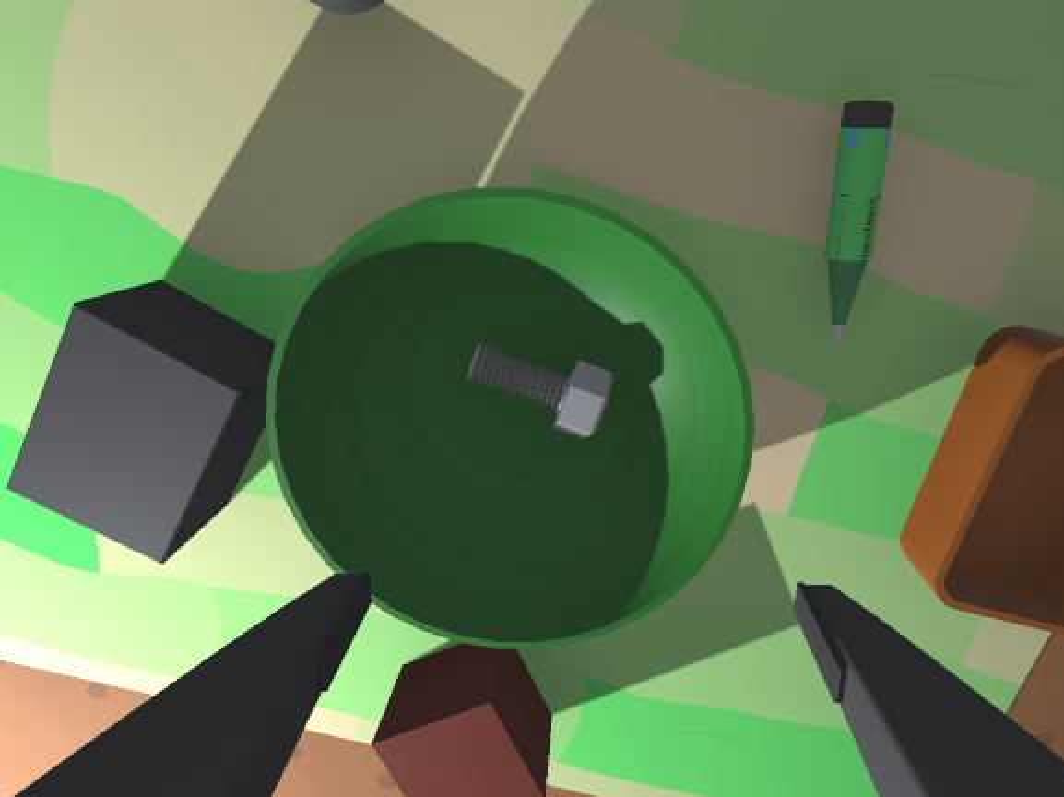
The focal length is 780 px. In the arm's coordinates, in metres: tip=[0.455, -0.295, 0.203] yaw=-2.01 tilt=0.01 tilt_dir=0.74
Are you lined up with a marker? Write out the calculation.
Marker: pixel (856, 202)
Where the gripper would land: (591, 349)
Offset right in the image ≈ 0.092 m
Offset up in the image ≈ 0.058 m
Image right, in the arm's axes = (cos(yaw), sin(yaw)) = (cos(-2.01), sin(-2.01)) = (-0.425, -0.905)
Image up, in the arm's axes = (-sin(yaw), cos(yaw)) = (0.905, -0.425)
Move = offset right · image right + offset up · image up = 0.092 · (-0.425, -0.905) + 0.058 · (0.905, -0.425) = (0.013, -0.108) m
New position = tip + move = (0.455, -0.295) + (0.013, -0.108) = (0.468, -0.403) m
Length of the move = √(0.013² + (-0.108)²) = 0.109 m
Lined up (within 0.02 m)? 0.109 ≥ 0.02, so no
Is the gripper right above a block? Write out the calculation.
Block: pixel (465, 737)
Where the gripper would land: (591, 349)
Offset right in the image ≈ -0.047 m
Offset up in the image ≈ -0.147 m
Image right, in the arm's axes = (cos(yaw), sin(yaw)) = (cos(-2.01), sin(-2.01)) = (-0.425, -0.905)
Image up, in the arm's axes = (-sin(yaw), cos(yaw)) = (0.905, -0.425)
Move = offset right · image right + offset up · image up = -0.047 · (-0.425, -0.905) + (-0.147) · (0.905, -0.425) = (-0.113, 0.105) m
New position = tip + move = (0.455, -0.295) + (-0.113, 0.105) = (0.342, -0.190) m
Length of the move = √((-0.113)² + 0.105²) = 0.154 m
Lined up (within 0.02 m)? 0.154 ≥ 0.02, so no
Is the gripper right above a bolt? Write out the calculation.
Bolt: pixel (568, 393)
Where the gripper would land: (591, 349)
Offset right in the image ≈ -0.008 m
Offset up in the image ≈ -0.011 m
Image right, in the arm's axes = (cos(yaw), sin(yaw)) = (cos(-2.01), sin(-2.01)) = (-0.425, -0.905)
Image up, in the arm's axes = (-sin(yaw), cos(yaw)) = (0.905, -0.425)
Move = offset right · image right + offset up · image up = -0.008 · (-0.425, -0.905) + (-0.011) · (0.905, -0.425) = (-0.007, 0.012) m
New position = tip + move = (0.455, -0.295) + (-0.007, 0.012) = (0.448, -0.283) m
Length of the move = √((-0.007)² + 0.012²) = 0.014 m
Lined up (within 0.02 m)? 0.014 < 0.02, so yes
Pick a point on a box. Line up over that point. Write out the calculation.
Box: pixel (146, 417)
Where the gripper would land: (591, 349)
Offset right in the image ≈ -0.150 m
Offset up in the image ≈ -0.015 m
Image right, in the arm's axes = (cos(yaw), sin(yaw)) = (cos(-2.01), sin(-2.01)) = (-0.425, -0.905)
Image up, in the arm's axes = (-sin(yaw), cos(yaw)) = (0.905, -0.425)
Move = offset right · image right + offset up · image up = -0.150 · (-0.425, -0.905) + (-0.015) · (0.905, -0.425) = (0.050, 0.142) m
New position = tip + move = (0.455, -0.295) + (0.050, 0.142) = (0.505, -0.153) m
Length of the move = √(0.050² + 0.142²) = 0.151 m
Lined up before the move (within 0.02 m)? 0.151 ≥ 0.02, so no
